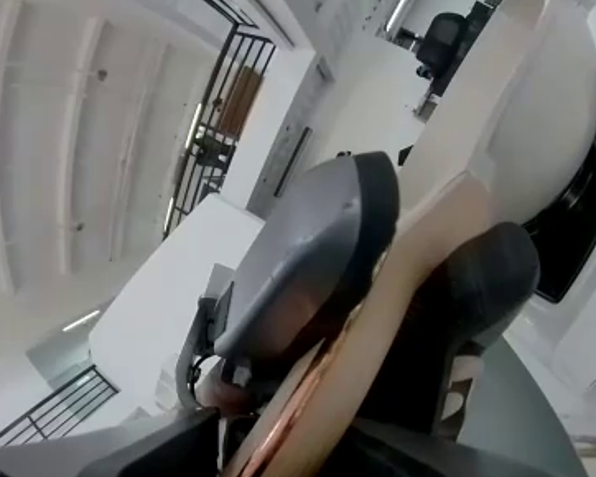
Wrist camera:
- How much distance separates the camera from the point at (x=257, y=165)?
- 3.23m
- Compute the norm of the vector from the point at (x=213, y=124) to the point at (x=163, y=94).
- 2.94m
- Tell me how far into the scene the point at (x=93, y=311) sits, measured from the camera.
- 5.26m
